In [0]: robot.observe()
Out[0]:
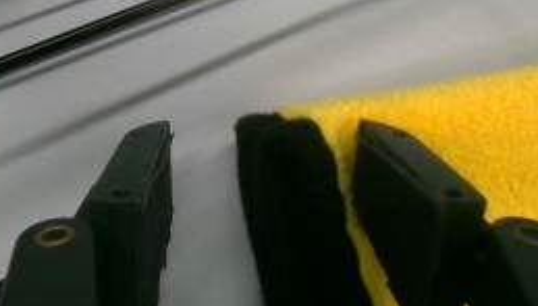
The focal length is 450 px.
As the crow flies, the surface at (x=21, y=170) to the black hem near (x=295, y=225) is 72 mm.
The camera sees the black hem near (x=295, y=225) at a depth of 89 mm.
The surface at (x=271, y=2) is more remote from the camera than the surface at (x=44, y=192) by 38 mm.
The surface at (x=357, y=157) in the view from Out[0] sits 96 mm from the camera.
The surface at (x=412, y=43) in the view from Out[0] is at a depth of 153 mm.
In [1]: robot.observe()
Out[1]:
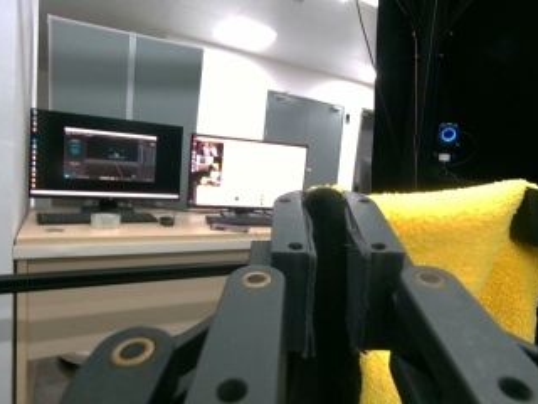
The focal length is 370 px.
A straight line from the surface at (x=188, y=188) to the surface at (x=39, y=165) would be 612 mm long.
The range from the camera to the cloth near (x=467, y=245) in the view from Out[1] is 145 mm.
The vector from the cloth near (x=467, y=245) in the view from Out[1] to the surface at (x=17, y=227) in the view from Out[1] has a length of 1400 mm.
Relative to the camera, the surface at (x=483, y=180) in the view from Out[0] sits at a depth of 116 mm.
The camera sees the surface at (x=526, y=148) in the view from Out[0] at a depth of 120 mm.
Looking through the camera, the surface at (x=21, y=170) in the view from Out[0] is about 109 mm away.
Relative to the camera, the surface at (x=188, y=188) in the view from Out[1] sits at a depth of 1775 mm.
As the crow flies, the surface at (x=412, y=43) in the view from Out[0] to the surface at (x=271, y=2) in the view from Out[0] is 48 mm.
